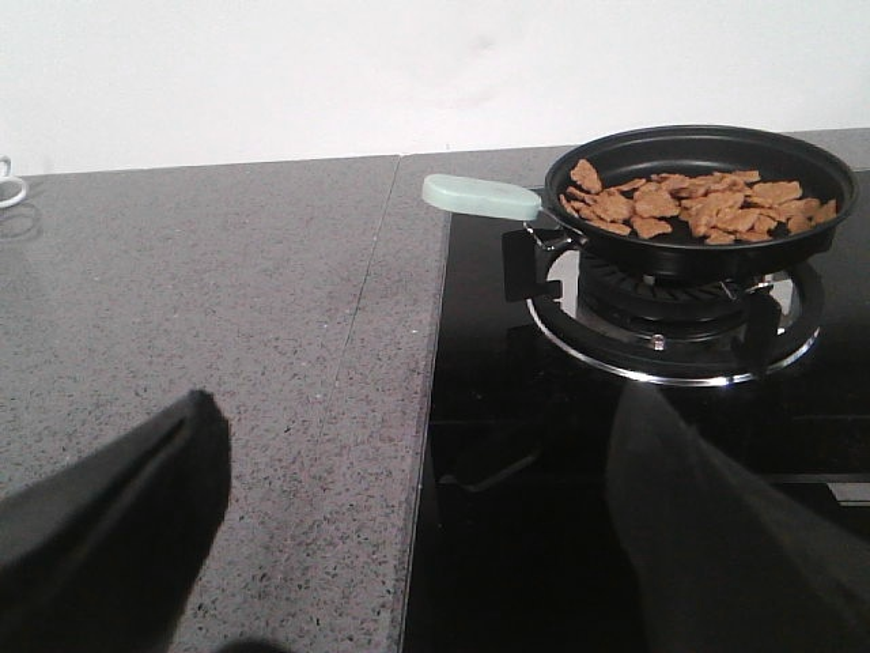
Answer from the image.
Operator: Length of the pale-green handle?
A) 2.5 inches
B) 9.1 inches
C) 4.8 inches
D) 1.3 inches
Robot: A)
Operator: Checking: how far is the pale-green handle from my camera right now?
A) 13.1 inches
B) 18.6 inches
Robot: A)
